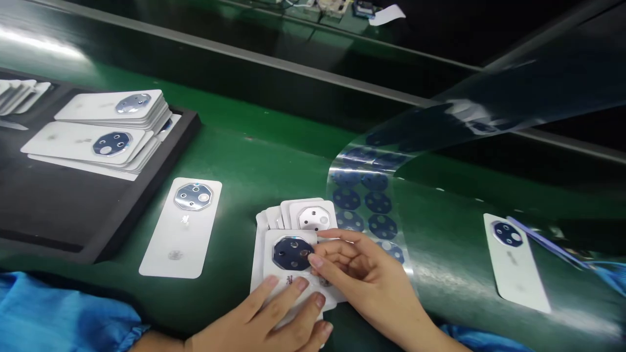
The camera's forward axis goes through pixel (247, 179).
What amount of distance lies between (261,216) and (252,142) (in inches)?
6.72

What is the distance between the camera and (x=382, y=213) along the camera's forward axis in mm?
258

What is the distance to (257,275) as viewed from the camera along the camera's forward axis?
19.9 cm

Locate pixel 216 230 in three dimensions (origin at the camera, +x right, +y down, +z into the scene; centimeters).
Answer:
(-4.4, 9.6, 21.9)

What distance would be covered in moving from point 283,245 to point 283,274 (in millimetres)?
51

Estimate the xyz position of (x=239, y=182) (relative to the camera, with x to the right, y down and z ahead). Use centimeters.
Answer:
(-1.4, 0.8, 24.9)

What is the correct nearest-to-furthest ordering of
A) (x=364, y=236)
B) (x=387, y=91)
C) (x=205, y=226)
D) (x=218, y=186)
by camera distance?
1. (x=364, y=236)
2. (x=205, y=226)
3. (x=218, y=186)
4. (x=387, y=91)

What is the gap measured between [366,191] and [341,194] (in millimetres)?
48

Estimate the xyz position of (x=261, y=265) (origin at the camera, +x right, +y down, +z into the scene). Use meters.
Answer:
(0.017, 0.148, 0.201)

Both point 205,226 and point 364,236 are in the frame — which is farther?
point 205,226

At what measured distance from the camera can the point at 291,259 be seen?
0.196 meters

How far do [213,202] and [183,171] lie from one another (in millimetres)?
82

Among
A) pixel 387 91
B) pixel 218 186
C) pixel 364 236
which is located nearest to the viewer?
pixel 364 236

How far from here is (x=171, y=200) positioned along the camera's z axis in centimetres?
22.8

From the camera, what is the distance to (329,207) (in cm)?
23.4

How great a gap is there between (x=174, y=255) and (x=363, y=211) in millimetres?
295

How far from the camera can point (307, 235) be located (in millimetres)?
213

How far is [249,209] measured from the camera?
233 mm

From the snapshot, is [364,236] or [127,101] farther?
[127,101]

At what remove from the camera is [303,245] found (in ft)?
0.644

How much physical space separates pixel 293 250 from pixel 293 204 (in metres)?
0.076

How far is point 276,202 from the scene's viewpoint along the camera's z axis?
24.4 centimetres

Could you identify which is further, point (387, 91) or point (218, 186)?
point (387, 91)
